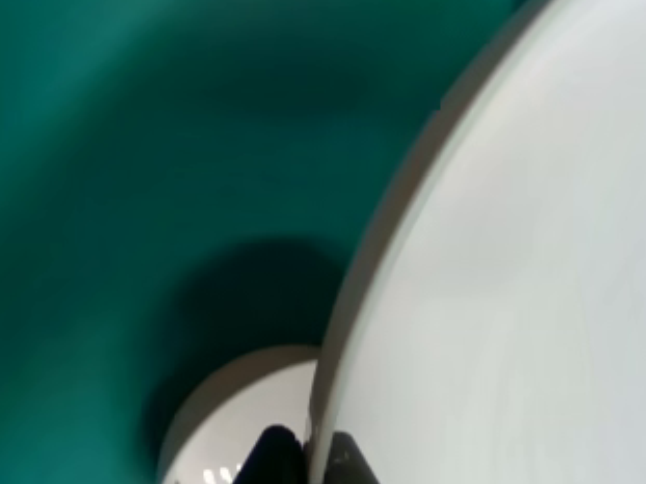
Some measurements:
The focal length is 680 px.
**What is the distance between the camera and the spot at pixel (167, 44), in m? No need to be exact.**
0.24 metres

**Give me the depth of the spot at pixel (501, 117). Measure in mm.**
97 millimetres

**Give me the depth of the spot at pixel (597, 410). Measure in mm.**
117 millimetres

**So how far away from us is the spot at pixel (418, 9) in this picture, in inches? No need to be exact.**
11 inches

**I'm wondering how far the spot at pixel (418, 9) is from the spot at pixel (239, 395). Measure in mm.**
168 millimetres

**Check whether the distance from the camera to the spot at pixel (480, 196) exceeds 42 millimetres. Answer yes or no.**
Yes

